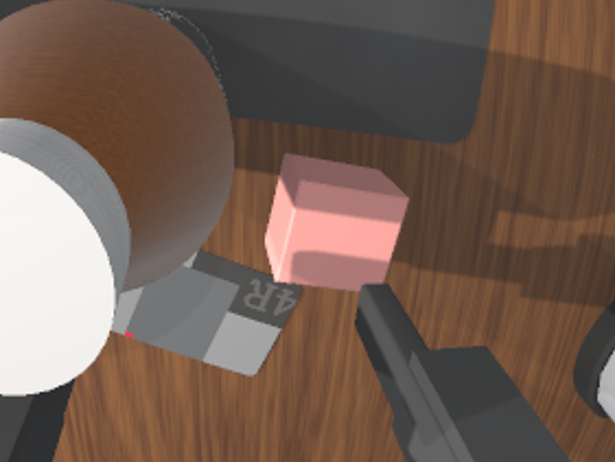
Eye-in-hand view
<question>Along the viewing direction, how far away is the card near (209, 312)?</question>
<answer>24.3 centimetres</answer>
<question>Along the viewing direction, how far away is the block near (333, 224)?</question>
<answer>19.6 centimetres</answer>
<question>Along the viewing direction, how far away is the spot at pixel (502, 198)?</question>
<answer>25.0 centimetres</answer>
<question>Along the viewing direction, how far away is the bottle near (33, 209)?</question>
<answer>4.7 centimetres</answer>
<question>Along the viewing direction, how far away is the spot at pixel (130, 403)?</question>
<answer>25.8 centimetres</answer>
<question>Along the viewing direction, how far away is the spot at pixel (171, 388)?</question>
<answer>25.8 centimetres</answer>
